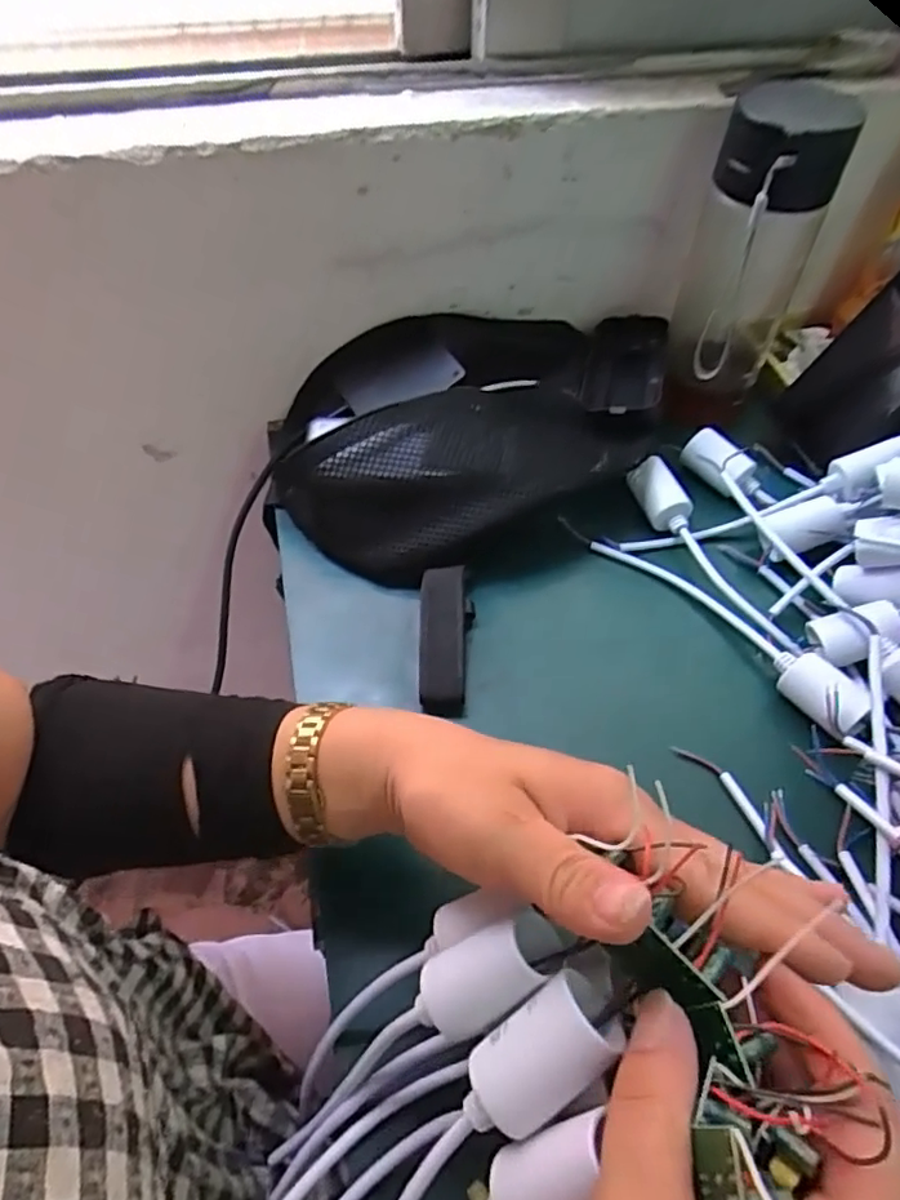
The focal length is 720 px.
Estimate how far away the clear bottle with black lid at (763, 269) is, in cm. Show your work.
Endpoints: (810, 79), (673, 422)
Real size ~ 23.2 cm
Size in the image = sqrt((810 - 673)**2 + (422 - 79)**2) = 369 px
Depth = focal length * real size / size in the image = 720 * 23.2 / 369 = 45.3 cm
